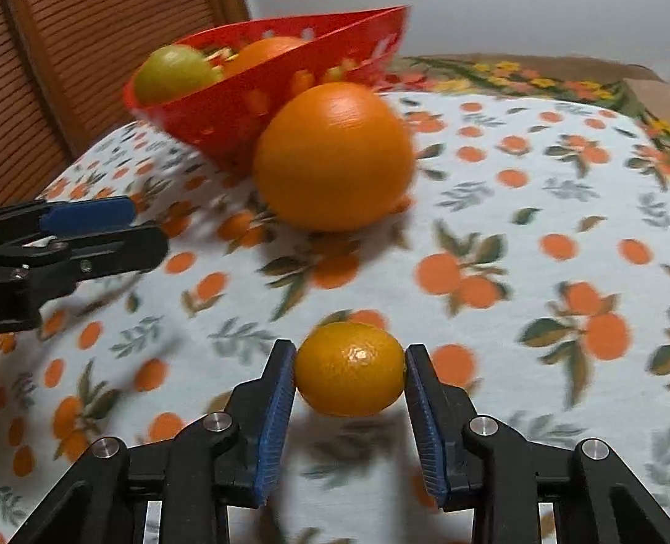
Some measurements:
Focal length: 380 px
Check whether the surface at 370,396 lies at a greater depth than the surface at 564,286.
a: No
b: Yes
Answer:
a: No
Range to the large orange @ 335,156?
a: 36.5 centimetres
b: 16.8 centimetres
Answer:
b: 16.8 centimetres
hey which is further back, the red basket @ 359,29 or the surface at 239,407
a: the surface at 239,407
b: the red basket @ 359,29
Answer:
b: the red basket @ 359,29
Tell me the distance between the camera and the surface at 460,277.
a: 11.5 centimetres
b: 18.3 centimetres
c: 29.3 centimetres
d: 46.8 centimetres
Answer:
b: 18.3 centimetres
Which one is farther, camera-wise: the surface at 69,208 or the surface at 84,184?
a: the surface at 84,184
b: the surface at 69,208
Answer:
a: the surface at 84,184
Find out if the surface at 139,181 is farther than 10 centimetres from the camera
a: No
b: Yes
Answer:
b: Yes
